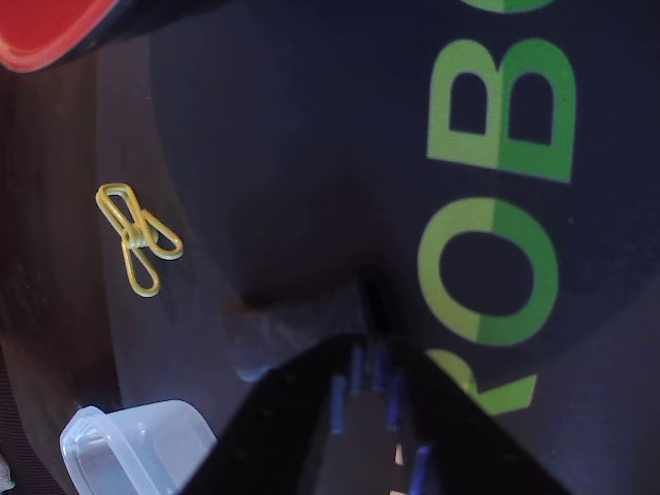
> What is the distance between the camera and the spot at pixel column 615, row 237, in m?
Roughly 0.086 m.
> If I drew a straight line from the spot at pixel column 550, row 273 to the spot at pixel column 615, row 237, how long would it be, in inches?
I'd say 0.7 in.
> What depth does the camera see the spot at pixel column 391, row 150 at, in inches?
Depth: 4.5 in.
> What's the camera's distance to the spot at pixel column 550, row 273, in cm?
It's about 9.9 cm away.
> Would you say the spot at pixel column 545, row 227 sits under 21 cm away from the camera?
Yes
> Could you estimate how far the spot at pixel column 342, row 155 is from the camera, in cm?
12.8 cm from the camera.
